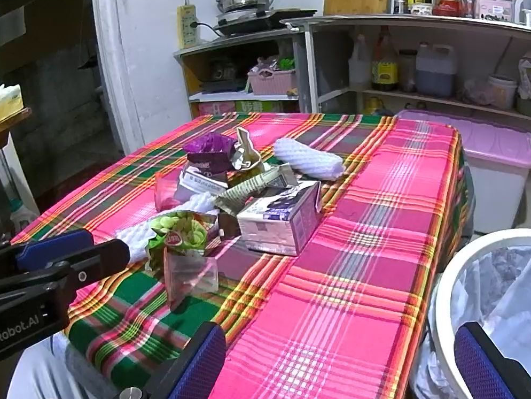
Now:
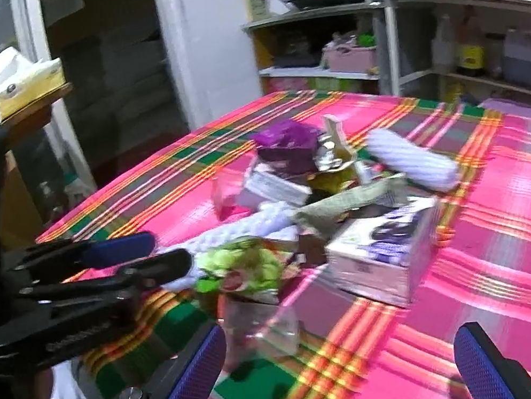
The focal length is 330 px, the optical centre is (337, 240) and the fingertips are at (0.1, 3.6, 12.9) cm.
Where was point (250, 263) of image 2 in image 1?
[184, 229]
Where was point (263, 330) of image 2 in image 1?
[195, 281]
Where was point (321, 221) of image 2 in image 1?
[234, 202]
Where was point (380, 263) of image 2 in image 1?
[272, 220]
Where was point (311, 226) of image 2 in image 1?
[227, 207]
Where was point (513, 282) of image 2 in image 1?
[383, 235]
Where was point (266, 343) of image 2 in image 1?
[197, 288]
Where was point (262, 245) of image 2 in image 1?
[192, 217]
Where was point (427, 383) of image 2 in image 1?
[312, 300]
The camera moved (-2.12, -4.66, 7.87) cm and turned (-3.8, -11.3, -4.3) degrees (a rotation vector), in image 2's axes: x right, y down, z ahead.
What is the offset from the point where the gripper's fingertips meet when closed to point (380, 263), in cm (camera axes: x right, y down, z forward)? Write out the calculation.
In image 1: (272, 220)
Lens distortion: small
Corrected for the turn = (272, 220) rotated by (3.8, 11.3, 4.3) degrees = (340, 196)
Shift in y = 196 − 263 = -67 px
Pixels from centre = 196 − 240 = -44 px
Depth = (focal length × move down − pixels from centre × move ahead) ÷ shift = (330 × (-4.66) − (-44) × 7.87) ÷ (-67) = (-1537.8 − (-346.28)) ÷ (-67) = -1191.52 ÷ (-67) = 17.8 cm
Right of the camera = (x − centre x) × depth ÷ focal length = (380 − 337) × 17.8 ÷ 330 = 2.3 cm
Down from the camera = (y − centre y) × depth ÷ focal length = (263 − 240) × 17.8 ÷ 330 = 1.2 cm
From the fingertips = (right, down, depth) − fingertips = (2.3, 1.2, 17.8) − (0.1, 3.6, 12.9) = (2.2, -2.4, 4.9) cm
If I closed now, would that point be between the fingertips? no
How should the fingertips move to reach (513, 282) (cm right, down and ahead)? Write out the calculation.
In image 1: (383, 235)
Lens distortion: too large to triangulate
Depth ≈ 19.8 cm
Right of the camera ≈ 11.9 cm
Down from the camera ≈ 2.8 cm
From the fingertips = (right, down, depth) − fingertips = (11.9, 2.8, 19.8) − (0.1, 3.6, 12.9) = (11.8, -0.8, 6.9) cm
If I closed now, would that point be between the fingertips? no
